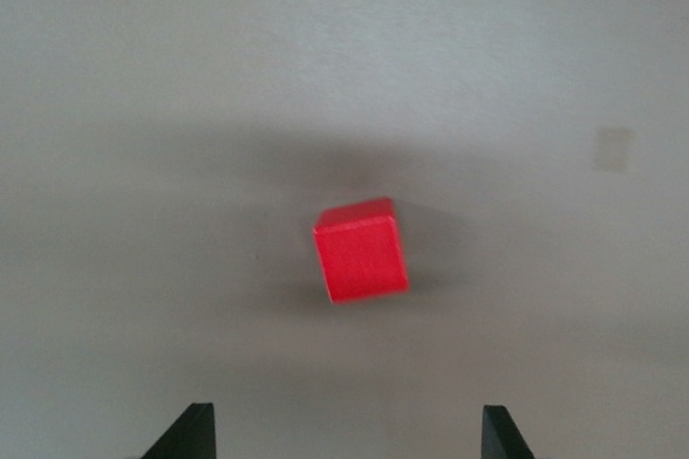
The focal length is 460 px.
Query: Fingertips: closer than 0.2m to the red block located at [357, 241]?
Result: Yes.
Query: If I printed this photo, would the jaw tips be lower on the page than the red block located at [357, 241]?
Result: Yes.
